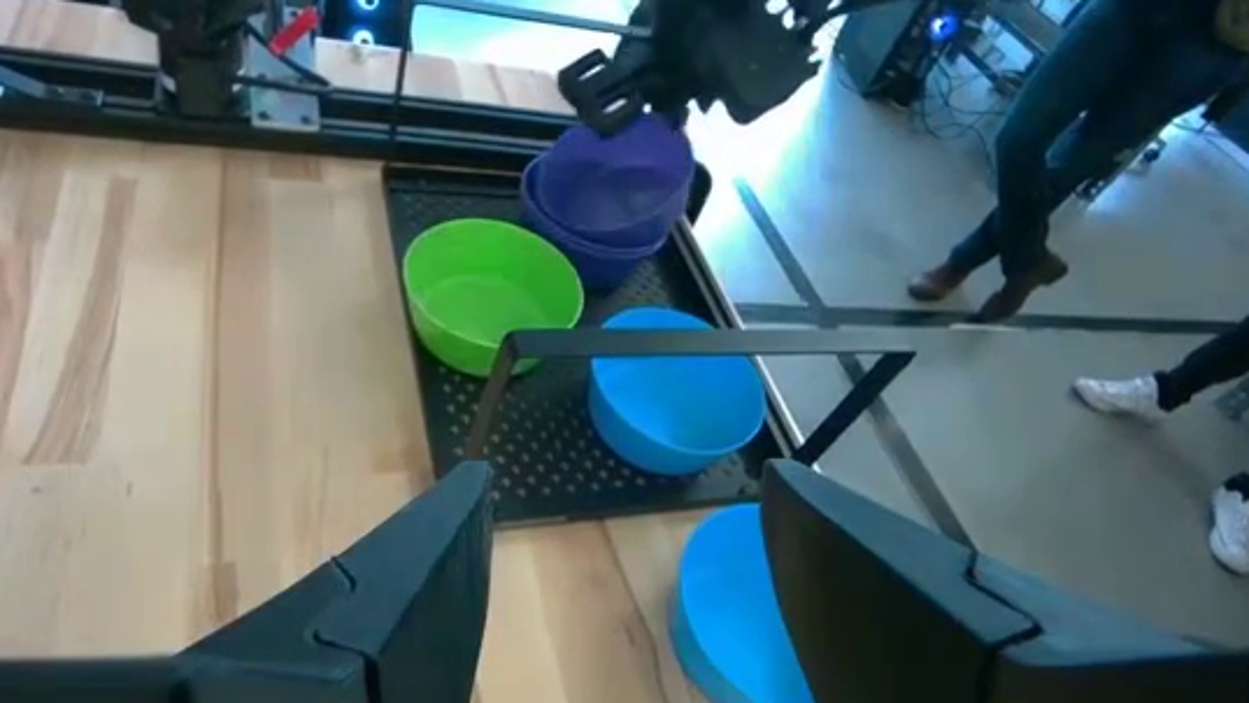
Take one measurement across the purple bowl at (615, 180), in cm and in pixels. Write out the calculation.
Actual span ~ 11.8 cm
Edges: (538, 181), (689, 181)
Apparent span = 689 - 538 = 151 px
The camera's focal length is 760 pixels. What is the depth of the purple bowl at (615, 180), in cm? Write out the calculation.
Depth = focal length * actual span / apparent span = 760 * 11.8 / 151 = 59.4 cm
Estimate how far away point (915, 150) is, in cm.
310.3
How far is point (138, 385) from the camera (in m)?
0.42
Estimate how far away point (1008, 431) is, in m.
2.04
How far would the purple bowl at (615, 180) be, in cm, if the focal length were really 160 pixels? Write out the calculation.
Depth = focal length * actual span / apparent span = 160 * 11.8 / 151 = 12.5 cm
